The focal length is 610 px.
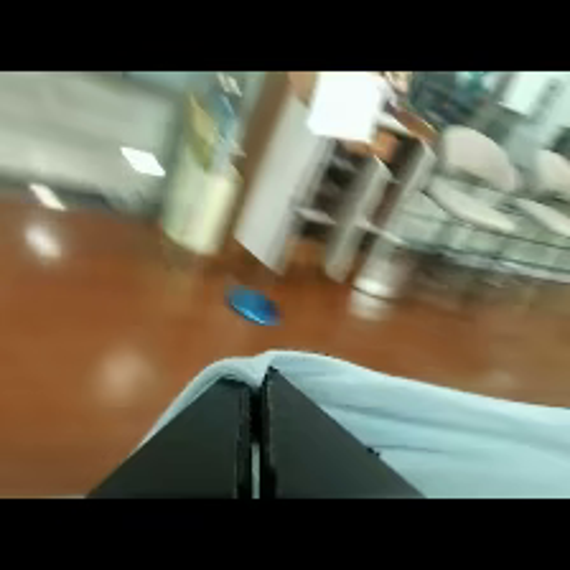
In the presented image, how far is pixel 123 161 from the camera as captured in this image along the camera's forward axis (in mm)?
3035

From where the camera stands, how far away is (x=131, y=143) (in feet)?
9.89

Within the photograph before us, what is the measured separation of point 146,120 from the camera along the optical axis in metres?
3.00
